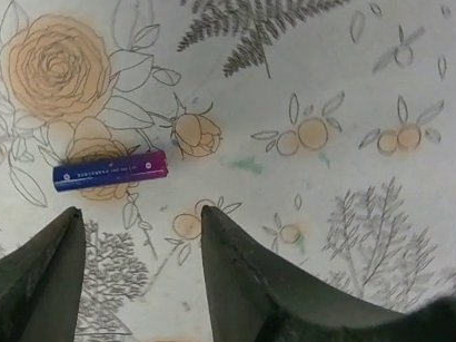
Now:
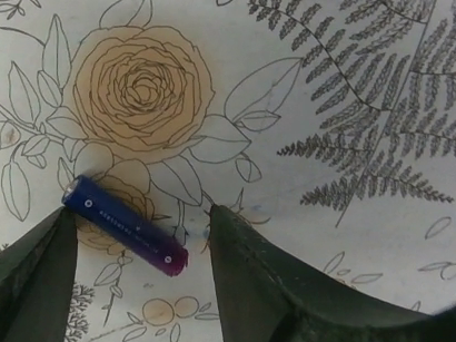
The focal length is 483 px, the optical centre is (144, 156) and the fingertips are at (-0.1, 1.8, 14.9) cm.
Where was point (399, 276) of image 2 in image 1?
[361, 86]
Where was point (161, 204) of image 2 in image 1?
[126, 139]
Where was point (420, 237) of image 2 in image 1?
[350, 43]
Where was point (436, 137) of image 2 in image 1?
out of view
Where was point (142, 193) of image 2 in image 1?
[108, 138]
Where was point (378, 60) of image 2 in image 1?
out of view
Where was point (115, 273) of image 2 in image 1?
[133, 211]
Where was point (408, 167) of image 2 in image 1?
out of view
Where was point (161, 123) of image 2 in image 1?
[83, 81]
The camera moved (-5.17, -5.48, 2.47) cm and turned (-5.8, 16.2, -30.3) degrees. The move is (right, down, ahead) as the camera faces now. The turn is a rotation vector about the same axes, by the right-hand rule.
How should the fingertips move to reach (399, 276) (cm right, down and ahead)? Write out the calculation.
In image 1: (361, 86)
Lens distortion: small
Corrected for the turn = (361, 86) rotated by (5.8, -16.2, 30.3) degrees = (235, 123)
Shift in x = 235 − 399 = -164 px
Pixels from centre = 235 − 144 = 91 px
Depth = (focal length × move right − pixels from centre × move ahead) / shift = (483 × (-5.17) − 91 × 2.47) / (-164) = (-2497.11 − 224.77) / (-164) = -2721.88 / (-164) = 16.6 cm
Right of the camera ≈ 8.9 cm
Down from the camera ≈ 4.2 cm
From the fingertips = (right, down, depth) − fingertips = (8.9, 4.2, 16.6) − (-0.1, 1.8, 14.9) = (9.0, 2.4, 1.7) cm
Between the fingers? no
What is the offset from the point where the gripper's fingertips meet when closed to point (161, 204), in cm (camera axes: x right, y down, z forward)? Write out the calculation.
In image 1: (126, 139)
Lens distortion: small
Corrected for the turn = (126, 139) rotated by (5.8, -16.2, 30.3) degrees = (15, 46)
Shift in y = 46 − 204 = -158 px
Pixels from centre = 46 − 156 = -110 px
Depth = (focal length × move down − pixels from centre × move ahead) / shift = (483 × (-5.48) − (-110) × 2.47) / (-158) = (-2646.84 − (-271.7)) / (-158) = -2375.14 / (-158) = 15.0 cm
Right of the camera = (x − centre x) × depth / focal length = (161 − 144) × 15.0 / 483 = 0.5 cm
Down from the camera = (y − centre y) × depth / focal length = (204 − 156) × 15.0 / 483 = 1.5 cm
From the fingertips = (right, down, depth) − fingertips = (0.5, 1.5, 15.0) − (-0.1, 1.8, 14.9) = (0.6, -0.3, 0.1) cm
Between the fingers? yes
